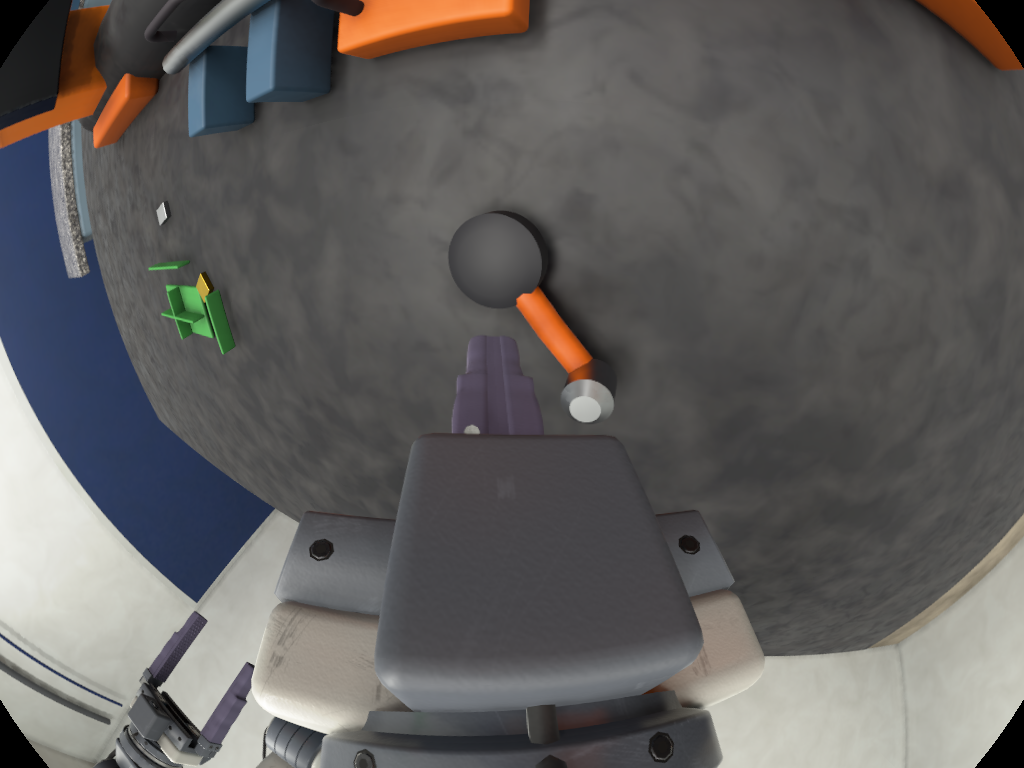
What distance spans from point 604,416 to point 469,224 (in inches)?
4.73

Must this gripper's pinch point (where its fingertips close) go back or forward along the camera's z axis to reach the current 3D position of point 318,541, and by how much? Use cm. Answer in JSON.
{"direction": "back", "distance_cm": 11.4}

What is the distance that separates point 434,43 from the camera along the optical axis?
0.129 meters

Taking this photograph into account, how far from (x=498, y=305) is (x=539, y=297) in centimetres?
2.3

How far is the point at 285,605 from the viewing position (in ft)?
0.137

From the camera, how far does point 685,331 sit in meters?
0.181

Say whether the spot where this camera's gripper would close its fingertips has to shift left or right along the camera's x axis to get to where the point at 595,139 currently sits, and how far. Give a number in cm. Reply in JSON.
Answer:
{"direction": "right", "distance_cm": 4.9}

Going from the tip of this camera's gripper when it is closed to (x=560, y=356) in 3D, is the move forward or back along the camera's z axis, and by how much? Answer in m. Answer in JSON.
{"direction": "forward", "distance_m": 0.023}

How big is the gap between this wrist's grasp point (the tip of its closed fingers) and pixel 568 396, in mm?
45

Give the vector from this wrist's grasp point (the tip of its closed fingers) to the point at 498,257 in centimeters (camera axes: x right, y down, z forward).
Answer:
(0.2, -4.8, 0.6)

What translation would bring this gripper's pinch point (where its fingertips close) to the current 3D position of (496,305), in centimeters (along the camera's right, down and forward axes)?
(0.1, -2.7, 2.4)

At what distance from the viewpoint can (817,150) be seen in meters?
0.104

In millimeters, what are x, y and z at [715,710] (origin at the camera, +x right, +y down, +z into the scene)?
(1631, 2617, 1724)

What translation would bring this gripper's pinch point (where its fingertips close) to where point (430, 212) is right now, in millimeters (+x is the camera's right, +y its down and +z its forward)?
(-38, -84, 22)

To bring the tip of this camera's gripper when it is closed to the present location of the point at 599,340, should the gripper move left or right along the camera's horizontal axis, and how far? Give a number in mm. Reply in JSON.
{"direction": "right", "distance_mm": 59}

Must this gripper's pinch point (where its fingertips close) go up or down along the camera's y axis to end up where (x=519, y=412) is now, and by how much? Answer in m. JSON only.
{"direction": "down", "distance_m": 0.024}

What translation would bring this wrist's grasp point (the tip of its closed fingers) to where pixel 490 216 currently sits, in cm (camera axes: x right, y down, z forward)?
(-0.1, -6.8, -0.2)

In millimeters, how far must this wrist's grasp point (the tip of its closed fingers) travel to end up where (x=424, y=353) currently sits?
95

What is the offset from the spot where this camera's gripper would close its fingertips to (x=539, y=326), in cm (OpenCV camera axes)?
(2.4, -1.5, 1.9)
